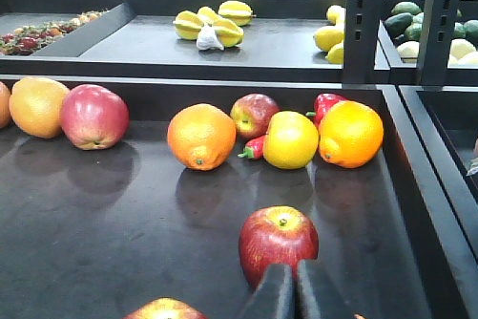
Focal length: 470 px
Query: Give me the depth of the dark red apple at column 277, row 234. [centimeters] Leave out the unit.
Result: 42
Query: Give me the depth of the yellow fruit at column 291, row 140. [centimeters] Leave out the unit.
Result: 64
Query: Is the yellow fruit at column 291, row 140's width under 11cm?
Result: Yep.
Query: The yellow fruit at column 291, row 140 is how far from the dark red apple at column 277, row 234 in centimeters? Leave out the unit.
Result: 23
